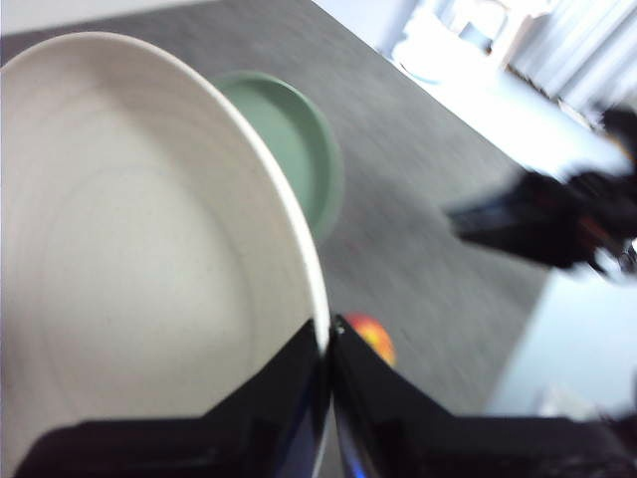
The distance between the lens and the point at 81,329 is 185 mm.
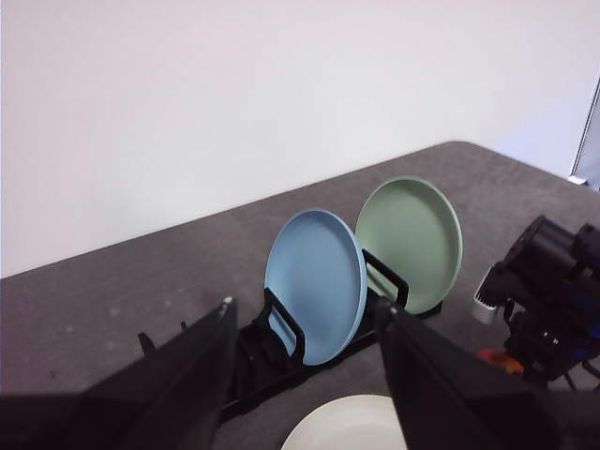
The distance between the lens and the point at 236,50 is 791 mm.
